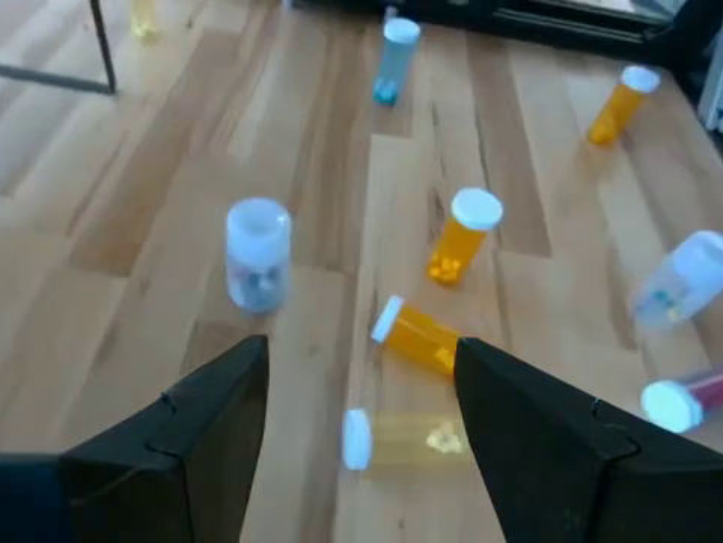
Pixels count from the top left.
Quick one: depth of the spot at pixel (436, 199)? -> Looks like 0.355 m.
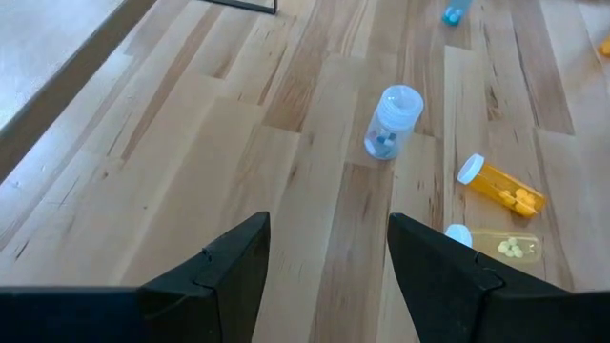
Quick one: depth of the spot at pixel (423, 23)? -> Looks like 0.378 m.
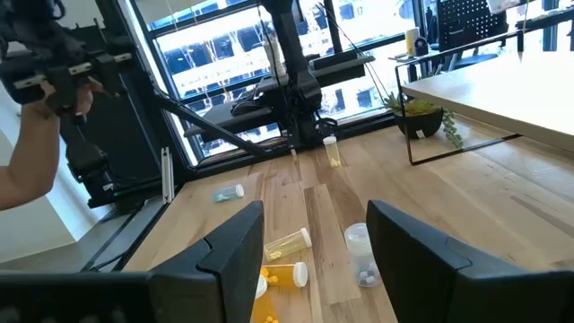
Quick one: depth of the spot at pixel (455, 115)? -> Looks like 0.657 m.
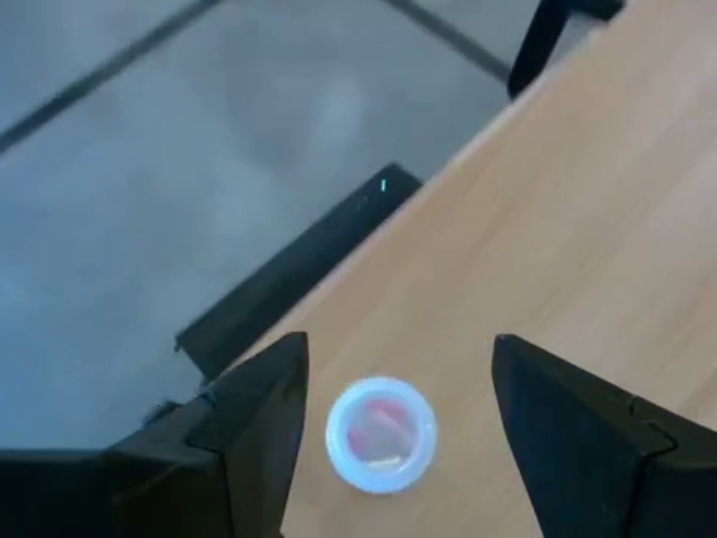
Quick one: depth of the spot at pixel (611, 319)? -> Looks like 0.210 m.
